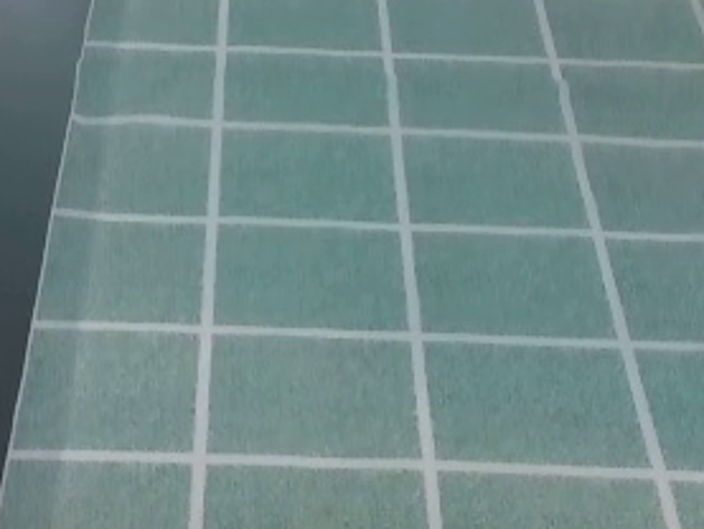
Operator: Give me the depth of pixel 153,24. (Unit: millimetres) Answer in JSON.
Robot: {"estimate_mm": 472}
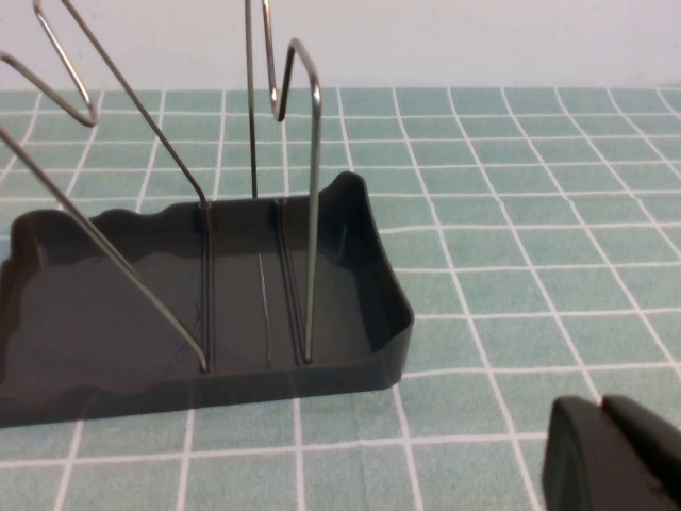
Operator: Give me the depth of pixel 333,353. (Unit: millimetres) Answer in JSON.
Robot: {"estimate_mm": 345}
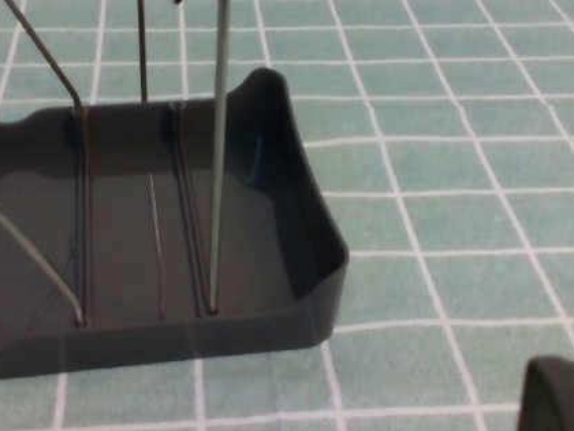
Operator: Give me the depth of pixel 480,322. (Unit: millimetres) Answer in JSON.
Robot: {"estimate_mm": 346}
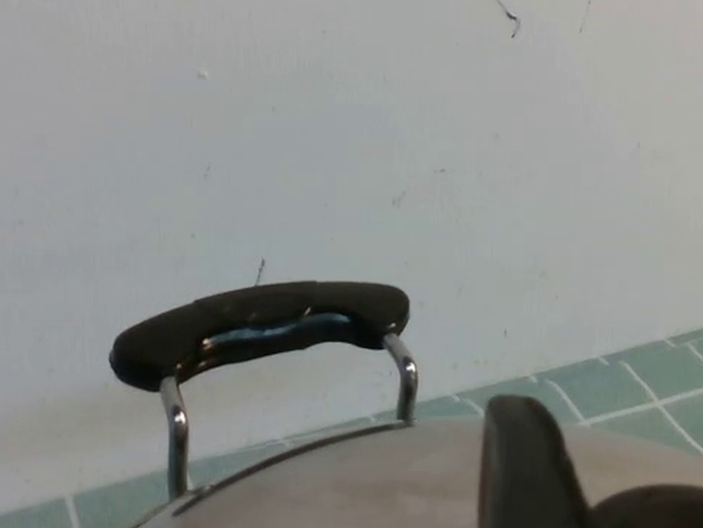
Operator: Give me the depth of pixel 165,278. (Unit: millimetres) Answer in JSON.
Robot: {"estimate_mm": 373}
